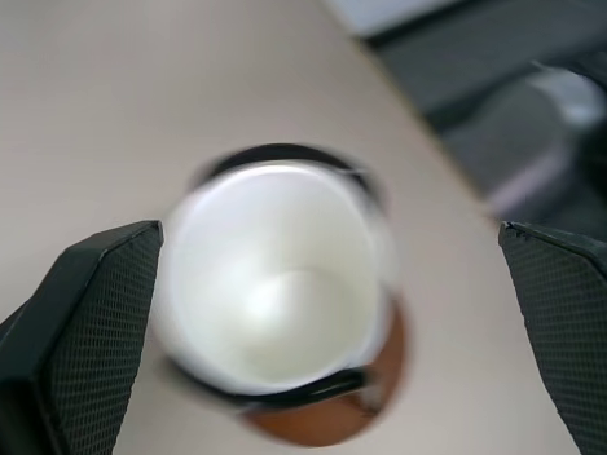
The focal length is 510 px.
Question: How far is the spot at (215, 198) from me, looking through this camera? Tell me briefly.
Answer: The spot at (215, 198) sits about 17.2 cm away.

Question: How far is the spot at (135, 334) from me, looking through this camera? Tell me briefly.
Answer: The spot at (135, 334) sits about 8.7 cm away.

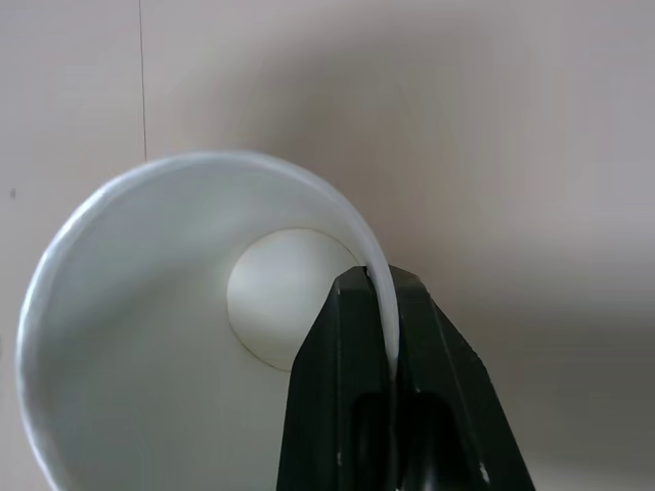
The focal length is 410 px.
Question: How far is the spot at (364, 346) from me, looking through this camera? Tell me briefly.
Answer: The spot at (364, 346) sits about 6.3 cm away.

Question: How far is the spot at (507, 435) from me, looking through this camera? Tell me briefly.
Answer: The spot at (507, 435) sits about 5.8 cm away.

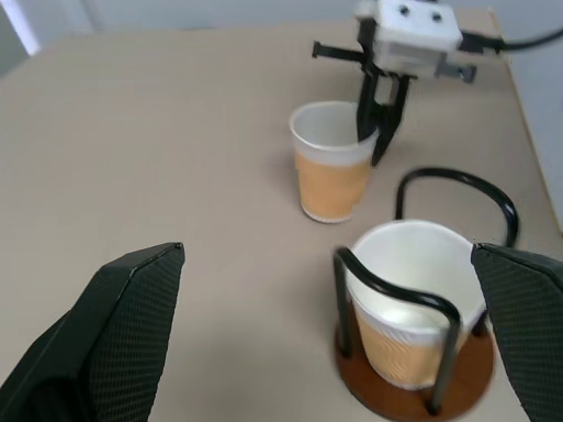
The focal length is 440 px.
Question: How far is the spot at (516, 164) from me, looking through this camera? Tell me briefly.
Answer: The spot at (516, 164) sits about 41.4 cm away.

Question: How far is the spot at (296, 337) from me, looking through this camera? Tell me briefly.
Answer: The spot at (296, 337) sits about 31.5 cm away.

